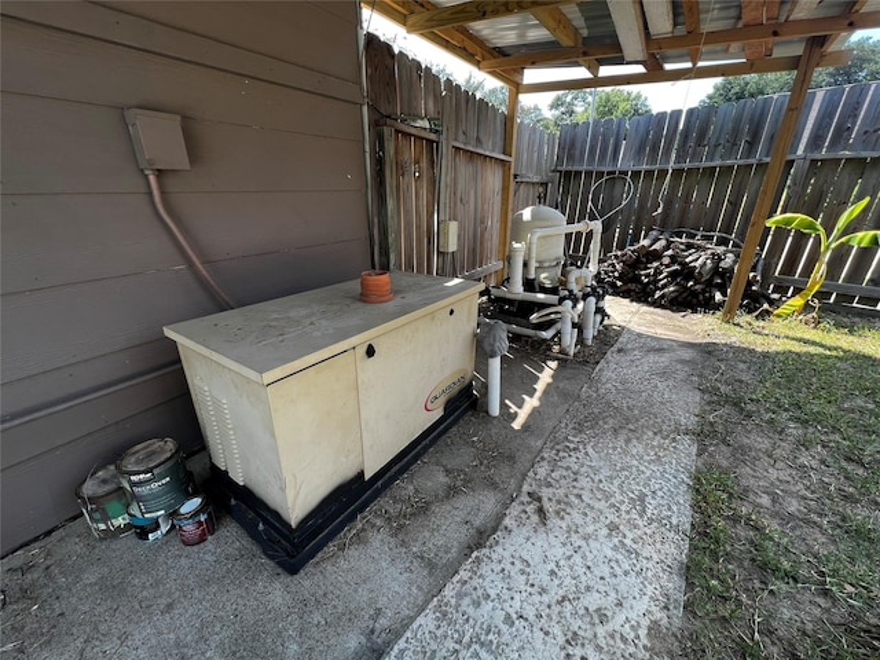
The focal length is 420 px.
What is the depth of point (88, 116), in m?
1.059
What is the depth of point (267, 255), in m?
1.440
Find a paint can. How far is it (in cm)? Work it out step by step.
Location: (105, 503)
Edge pixels: (98, 470), (112, 538)
Size in pixels = sqrt((112 - 98)^2 + (538 - 470)^2) = 69 px
Real size: about 18.5 cm
Distance = focal length * real size / size in pixels = 420 * 18.5 / 69 = 112.6 cm
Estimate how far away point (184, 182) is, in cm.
122.2
